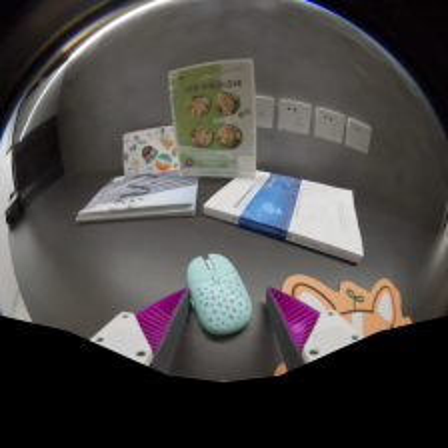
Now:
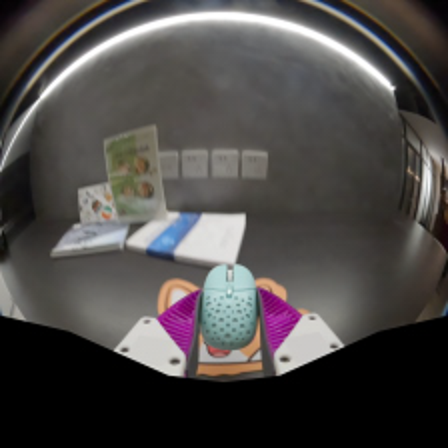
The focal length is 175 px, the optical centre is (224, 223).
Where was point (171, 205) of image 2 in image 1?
[259, 161]
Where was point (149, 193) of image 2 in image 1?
[234, 140]
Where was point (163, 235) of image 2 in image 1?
[259, 200]
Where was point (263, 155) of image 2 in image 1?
[366, 127]
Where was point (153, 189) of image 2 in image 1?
[241, 135]
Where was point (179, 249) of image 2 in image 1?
[290, 223]
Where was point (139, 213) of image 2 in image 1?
[214, 165]
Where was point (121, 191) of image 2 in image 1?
[190, 134]
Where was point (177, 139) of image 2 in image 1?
[272, 82]
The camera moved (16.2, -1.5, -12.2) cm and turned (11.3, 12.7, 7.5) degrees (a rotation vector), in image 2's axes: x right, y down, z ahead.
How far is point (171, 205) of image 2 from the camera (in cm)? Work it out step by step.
In image 1: (259, 161)
Lens distortion: small
Without the rotation = (259, 161) rotated by (-11.3, -12.7, -7.5) degrees = (213, 197)
Parallax in x = 213 - 171 = 42 px
Pixels from centre = 213 - 224 = -11 px
Depth = (focal length * move right - pixels from centre * move ahead) / parallax = (175 * 16.2 - (-11) * (-12.2)) / 42 = (2835 - 134.2) / 42 = 2700.8 / 42 = 64.3 cm
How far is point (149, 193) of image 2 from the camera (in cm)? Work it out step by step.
In image 1: (234, 140)
Lens distortion: too large to triangulate
Depth by eye ≈ 53.3 cm
